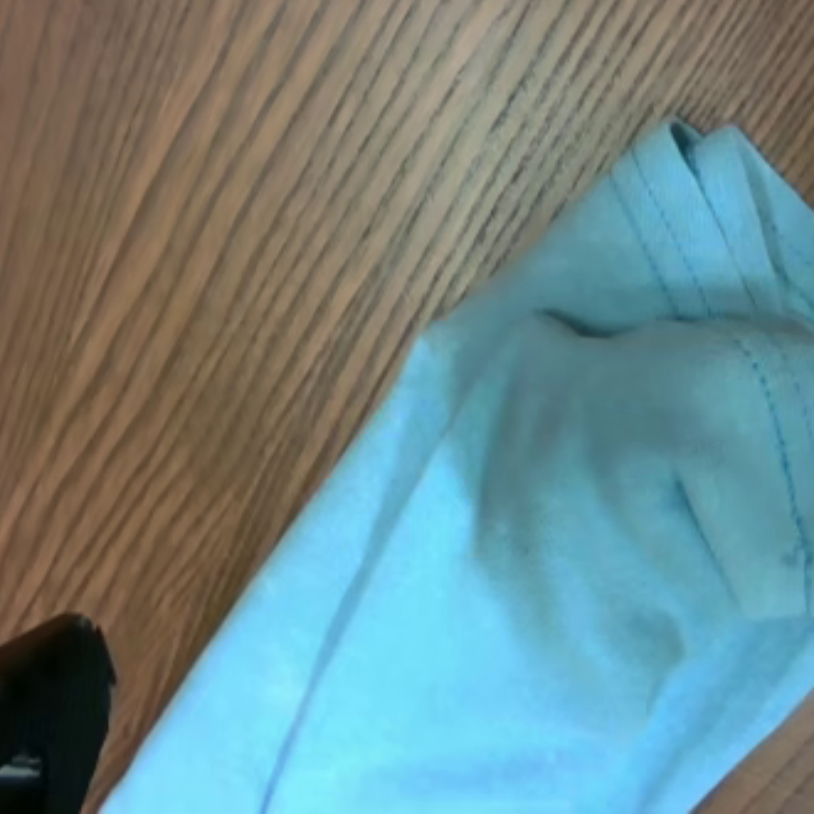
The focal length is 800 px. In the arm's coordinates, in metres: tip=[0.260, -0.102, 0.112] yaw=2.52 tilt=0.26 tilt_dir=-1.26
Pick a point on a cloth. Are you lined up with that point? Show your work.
Cloth: at (682, 447)
Going straight down, the gripper lands at: (561, 433)
Offset right in the picture ≈ 0.025 m
Offset up in the picture ≈ 0.001 m
Picture right, in the arm's axes = (cos(yaw), sin(yaw)) = (cos(2.52), sin(2.52)) = (-0.813, 0.582)
Picture up, in the arm's axes = (-sin(yaw), cos(yaw)) = (-0.582, -0.813)
Move = offset right * picture right + offset up * picture up = 0.025 * (-0.813, 0.582) + 0.001 * (-0.582, -0.813) = (-0.021, 0.014) m
Target = tip + move = (0.260, -0.102) + (-0.021, 0.014) = (0.239, -0.088) m
Length of the move = sqrt((-0.021)^2 + 0.014^2) = 0.025 m
Lined up (within 0.02 m)? 0.025 >= 0.02, so no
